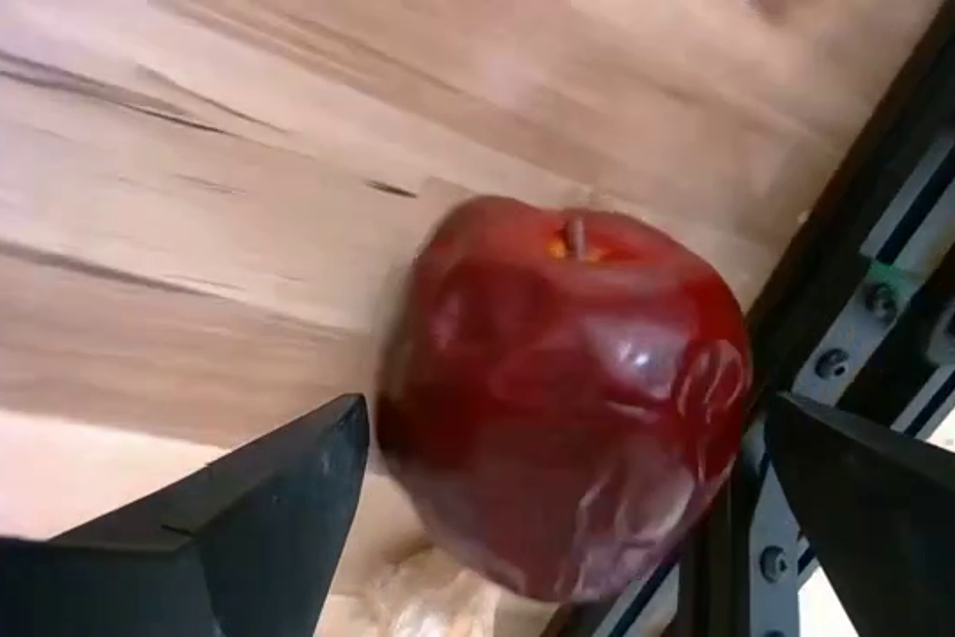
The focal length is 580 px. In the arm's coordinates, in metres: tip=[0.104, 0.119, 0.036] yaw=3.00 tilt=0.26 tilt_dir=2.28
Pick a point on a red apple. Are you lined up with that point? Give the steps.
Red apple: at (559, 393)
Going straight down, the gripper lands at: (584, 418)
Offset right in the picture ≈ -0.008 m
Offset up in the picture ≈ 0.013 m
Picture right, in the arm's axes = (cos(yaw), sin(yaw)) = (cos(3.00), sin(3.00)) = (-0.990, 0.141)
Picture up, in the arm's axes = (-sin(yaw), cos(yaw)) = (-0.141, -0.990)
Move = offset right · picture right + offset up · picture up = -0.008 · (-0.990, 0.141) + 0.013 · (-0.141, -0.990) = (0.006, -0.014) m
Goal = tip + move = (0.104, 0.119) + (0.006, -0.014) = (0.110, 0.105) m
Length of the move = √(0.006² + (-0.014)²) = 0.015 m
Lined up (within 0.02 m)? 0.015 < 0.02, so yes
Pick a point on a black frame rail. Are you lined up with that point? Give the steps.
Black frame rail: at (869, 266)
Going straight down, the gripper lands at: (584, 418)
Offset right in the picture ≈ 0.082 m
Offset up in the picture ≈ 0.010 m
Picture right, in the arm's axes = (cos(yaw), sin(yaw)) = (cos(3.00), sin(3.00)) = (-0.990, 0.141)
Picture up, in the arm's axes = (-sin(yaw), cos(yaw)) = (-0.141, -0.990)
Move = offset right · picture right + offset up · picture up = 0.082 · (-0.990, 0.141) + 0.010 · (-0.141, -0.990) = (-0.083, 0.002) m
Goal = tip + move = (0.104, 0.119) + (-0.083, 0.002) = (0.021, 0.121) m
Length of the move = √((-0.083)² + 0.002²) = 0.083 m
Lined up (within 0.02 m)? 0.083 ≥ 0.02, so no
